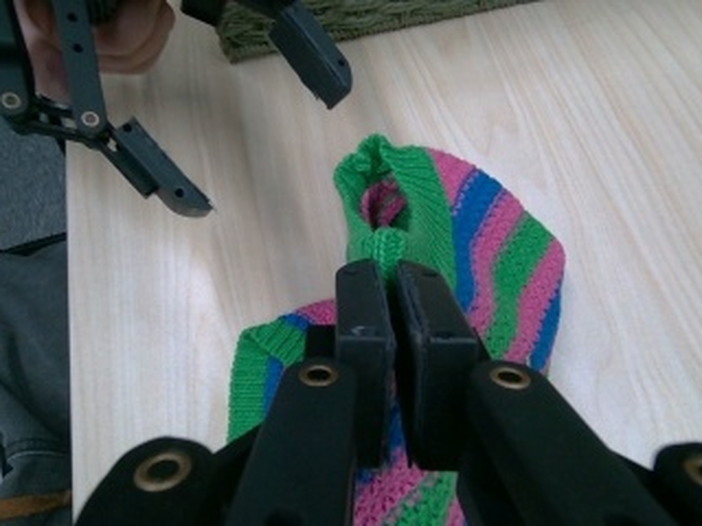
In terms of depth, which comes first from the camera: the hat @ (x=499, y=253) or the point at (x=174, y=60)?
the hat @ (x=499, y=253)
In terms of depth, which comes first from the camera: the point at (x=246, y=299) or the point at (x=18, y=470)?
the point at (x=246, y=299)
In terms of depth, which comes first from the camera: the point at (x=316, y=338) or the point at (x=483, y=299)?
the point at (x=316, y=338)
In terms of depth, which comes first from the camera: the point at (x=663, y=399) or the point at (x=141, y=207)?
the point at (x=663, y=399)
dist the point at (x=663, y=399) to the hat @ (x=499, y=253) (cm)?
10.5 centimetres
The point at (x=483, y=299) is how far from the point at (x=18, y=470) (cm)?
29.6 centimetres
